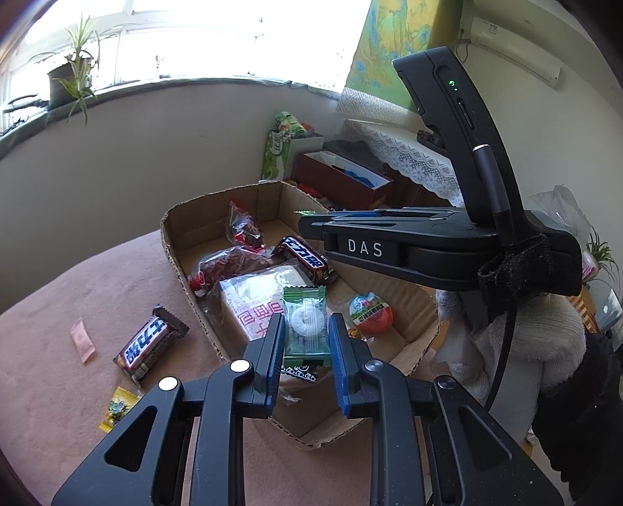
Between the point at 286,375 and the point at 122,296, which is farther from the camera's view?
the point at 122,296

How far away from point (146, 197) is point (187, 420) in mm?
719

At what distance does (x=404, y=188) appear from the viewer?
49.26 inches

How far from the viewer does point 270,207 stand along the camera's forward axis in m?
0.320

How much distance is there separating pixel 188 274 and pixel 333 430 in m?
0.208

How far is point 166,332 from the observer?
6.85 inches

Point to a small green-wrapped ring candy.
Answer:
[305,325]

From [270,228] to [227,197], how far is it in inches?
2.96

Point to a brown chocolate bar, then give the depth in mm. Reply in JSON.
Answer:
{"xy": [306, 259], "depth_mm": 260}

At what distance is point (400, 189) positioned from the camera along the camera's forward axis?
1.275 m

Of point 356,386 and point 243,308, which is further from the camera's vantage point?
point 243,308

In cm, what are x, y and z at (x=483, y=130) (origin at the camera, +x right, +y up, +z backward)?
(6.4, 4.7, -6.0)

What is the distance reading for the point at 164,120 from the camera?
48.3 cm

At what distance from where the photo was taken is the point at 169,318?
18.7cm

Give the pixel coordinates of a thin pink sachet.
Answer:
[83,339]

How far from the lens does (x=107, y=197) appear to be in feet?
1.551

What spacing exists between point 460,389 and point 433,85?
0.369 feet

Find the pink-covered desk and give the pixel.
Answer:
[78, 311]

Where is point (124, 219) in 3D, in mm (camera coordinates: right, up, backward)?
(-544, 118, -557)

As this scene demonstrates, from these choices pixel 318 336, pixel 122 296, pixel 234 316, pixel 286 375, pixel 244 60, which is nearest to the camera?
pixel 318 336

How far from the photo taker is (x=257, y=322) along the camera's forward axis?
168 mm
